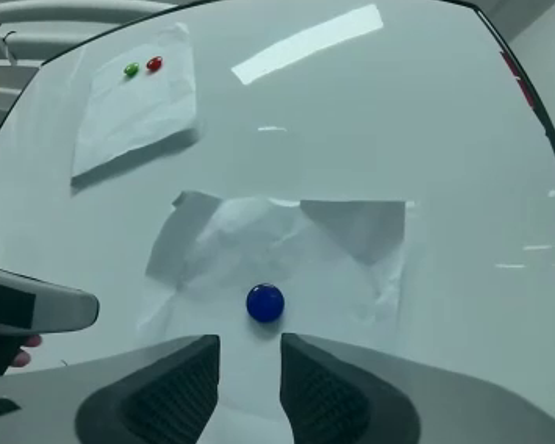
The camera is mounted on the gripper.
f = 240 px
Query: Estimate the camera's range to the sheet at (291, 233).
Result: Depth: 19.6 centimeters.
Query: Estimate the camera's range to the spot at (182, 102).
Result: Depth: 26.2 centimeters.
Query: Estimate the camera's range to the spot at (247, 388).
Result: Depth: 16.0 centimeters.
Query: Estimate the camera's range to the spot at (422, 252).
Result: Depth: 18.2 centimeters.
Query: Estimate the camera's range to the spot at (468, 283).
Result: Depth: 16.8 centimeters.
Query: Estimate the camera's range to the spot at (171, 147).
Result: Depth: 24.7 centimeters.
